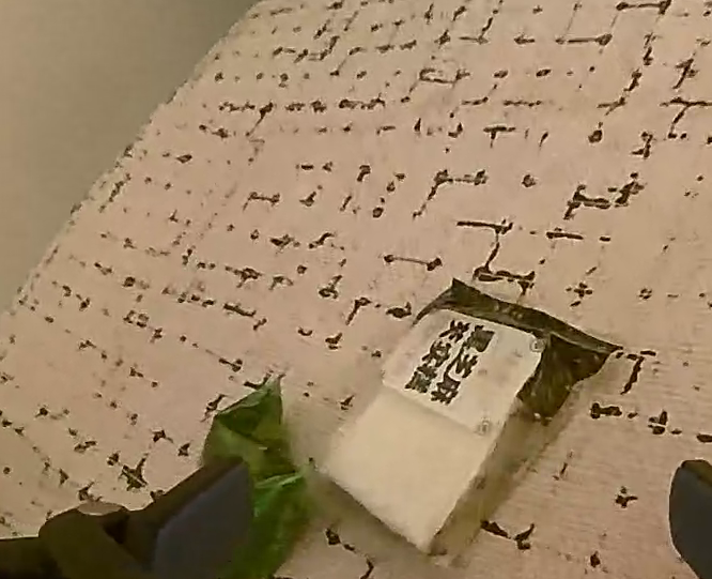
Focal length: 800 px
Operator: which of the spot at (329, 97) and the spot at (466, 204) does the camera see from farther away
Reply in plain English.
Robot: When the spot at (329, 97) and the spot at (466, 204) are compared by camera distance, the farther is the spot at (329, 97).
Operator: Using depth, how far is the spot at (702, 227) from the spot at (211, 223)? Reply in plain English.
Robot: The straight-line distance between the spot at (702, 227) and the spot at (211, 223) is 0.242 m.
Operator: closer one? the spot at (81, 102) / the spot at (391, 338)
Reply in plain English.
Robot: Measured from the camera, the closer of the spot at (81, 102) and the spot at (391, 338) is the spot at (391, 338).
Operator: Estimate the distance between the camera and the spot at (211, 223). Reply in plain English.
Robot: The camera is separated from the spot at (211, 223) by 0.387 m.
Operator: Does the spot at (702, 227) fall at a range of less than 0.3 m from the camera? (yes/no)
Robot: yes
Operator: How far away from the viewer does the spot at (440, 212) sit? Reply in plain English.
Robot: The spot at (440, 212) has a depth from the camera of 0.292 m.
